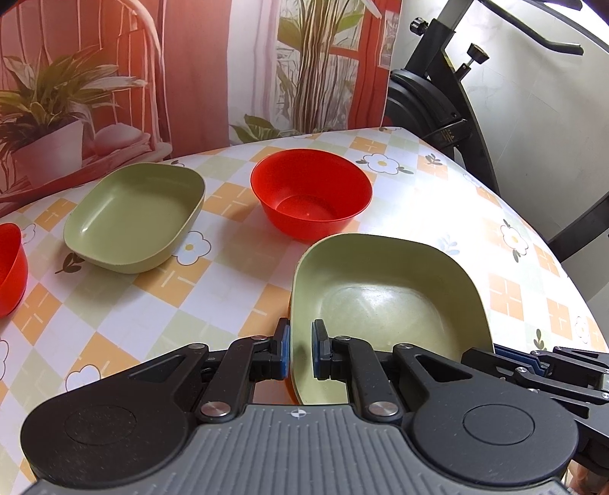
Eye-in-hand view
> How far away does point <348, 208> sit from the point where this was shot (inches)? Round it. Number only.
12
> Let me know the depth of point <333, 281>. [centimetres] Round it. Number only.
19
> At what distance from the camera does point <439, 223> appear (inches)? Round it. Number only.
13
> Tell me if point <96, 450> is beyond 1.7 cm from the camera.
Yes
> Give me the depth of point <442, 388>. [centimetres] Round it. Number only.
6
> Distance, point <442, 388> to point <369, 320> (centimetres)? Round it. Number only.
12
